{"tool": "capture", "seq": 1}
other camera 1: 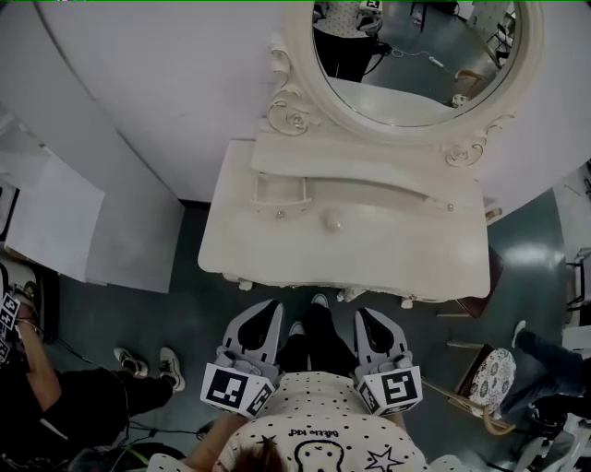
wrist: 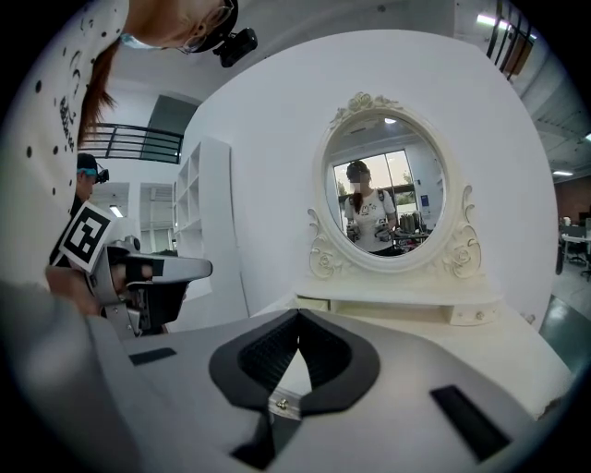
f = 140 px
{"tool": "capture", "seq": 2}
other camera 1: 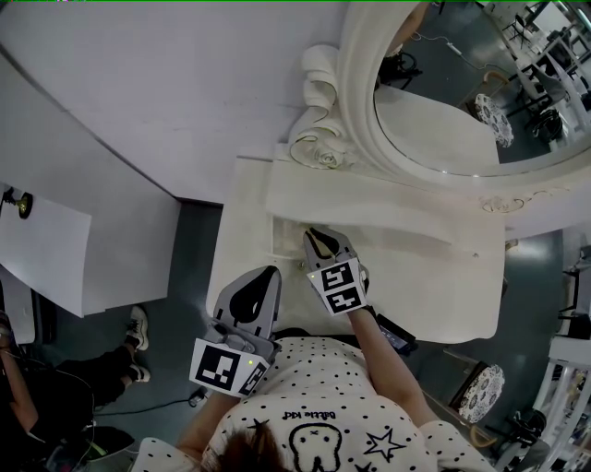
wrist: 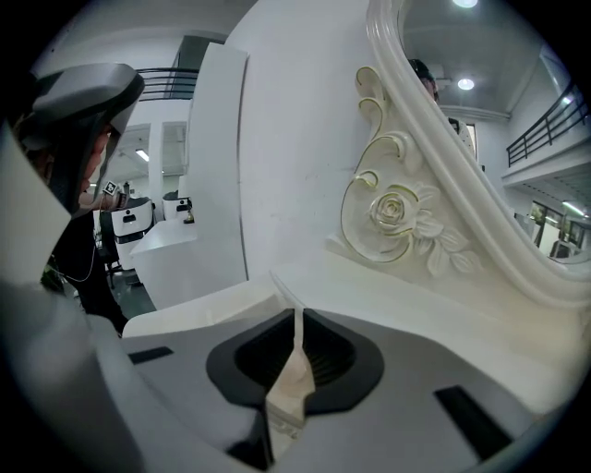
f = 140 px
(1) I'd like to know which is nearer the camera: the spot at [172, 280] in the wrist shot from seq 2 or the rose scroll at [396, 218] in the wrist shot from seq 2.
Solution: The spot at [172, 280] in the wrist shot from seq 2 and the rose scroll at [396, 218] in the wrist shot from seq 2 differ in depth, and the closer of them is the rose scroll at [396, 218] in the wrist shot from seq 2.
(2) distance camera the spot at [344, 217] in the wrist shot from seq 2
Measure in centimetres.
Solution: The spot at [344, 217] in the wrist shot from seq 2 lies at roughly 22.2 centimetres from the camera.
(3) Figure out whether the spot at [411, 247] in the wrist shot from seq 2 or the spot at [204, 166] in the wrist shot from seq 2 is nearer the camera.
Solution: Between the spot at [204, 166] in the wrist shot from seq 2 and the spot at [411, 247] in the wrist shot from seq 2, the one closer to the camera is the spot at [411, 247] in the wrist shot from seq 2.
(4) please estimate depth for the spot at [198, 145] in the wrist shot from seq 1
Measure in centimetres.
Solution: Looking through the camera, the spot at [198, 145] in the wrist shot from seq 1 is about 82.5 centimetres away.
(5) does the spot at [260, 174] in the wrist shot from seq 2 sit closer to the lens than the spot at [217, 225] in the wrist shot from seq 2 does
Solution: yep
